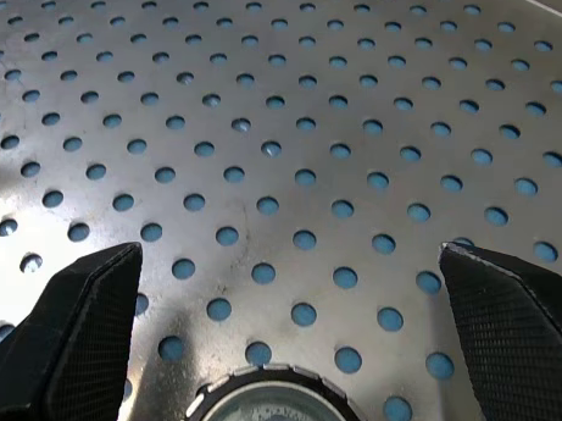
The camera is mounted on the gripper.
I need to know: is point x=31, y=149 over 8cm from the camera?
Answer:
Yes
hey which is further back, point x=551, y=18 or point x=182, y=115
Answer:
Point x=551, y=18
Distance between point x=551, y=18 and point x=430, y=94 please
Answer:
6.9cm
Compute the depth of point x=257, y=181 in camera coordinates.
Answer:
14.9cm
